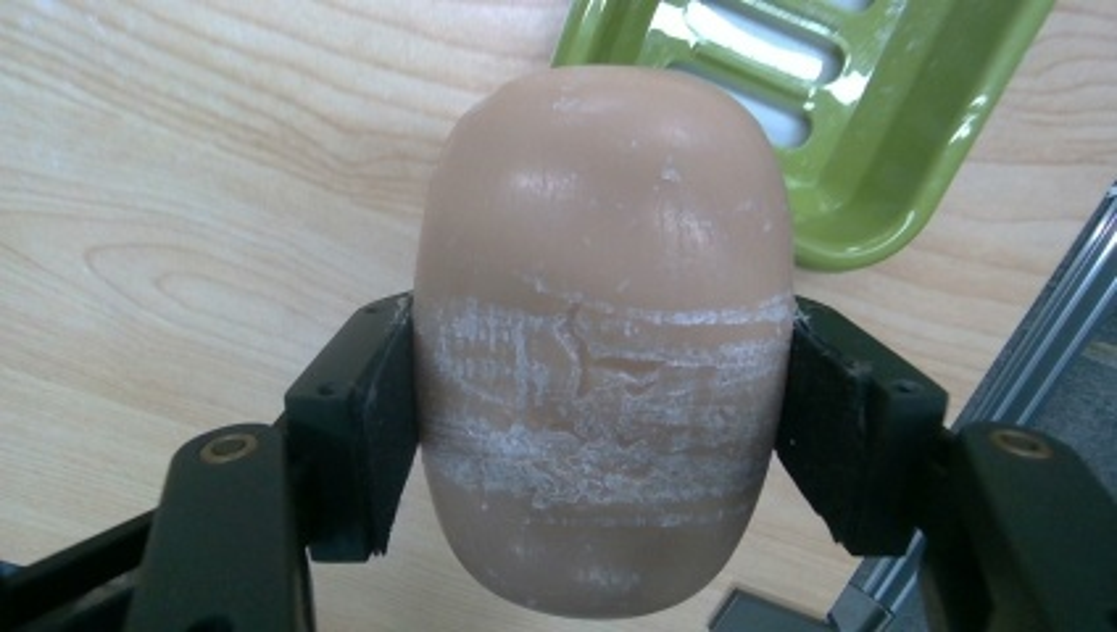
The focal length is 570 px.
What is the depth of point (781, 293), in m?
0.080
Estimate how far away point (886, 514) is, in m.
0.073
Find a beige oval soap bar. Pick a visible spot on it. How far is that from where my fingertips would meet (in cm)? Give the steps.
Where the fingertips would meet: at (602, 349), depth ≈ 11.2 cm
Beige oval soap bar: at (601, 277), depth ≈ 7.0 cm
Forward = object depth − fingertip depth = 7.0 − 11.2 = -4.2 cm
Right of the fingertips ≈ -0.3 cm
Down from the fingertips ≈ -1.1 cm
Straight-line distance = √(forward² + right² + down²) = √((-4.2)² + (-0.3)² + (-1.1)²) = 4.4 cm
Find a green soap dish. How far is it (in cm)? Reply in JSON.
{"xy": [868, 77], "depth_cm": 14.3}
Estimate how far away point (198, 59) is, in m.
0.155
